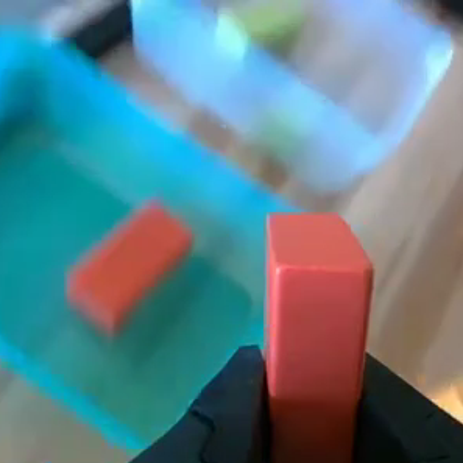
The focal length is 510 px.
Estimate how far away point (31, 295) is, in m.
0.250
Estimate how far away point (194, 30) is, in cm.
28.2
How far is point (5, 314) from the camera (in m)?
0.243
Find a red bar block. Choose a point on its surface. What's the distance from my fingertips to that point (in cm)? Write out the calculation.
Where the fingertips would meet: at (301, 373), depth ≈ 11.0 cm
Red bar block: at (315, 312), depth ≈ 7.5 cm
Forward = object depth - fingertip depth = 7.5 - 11.0 = -3.5 cm
Right of the fingertips ≈ -0.1 cm
Down from the fingertips ≈ -1.5 cm
Total distance = sqrt(forward^2 + right^2 + down^2) = sqrt((-3.5)^2 + (-0.1)^2 + (-1.5)^2) = 3.8 cm
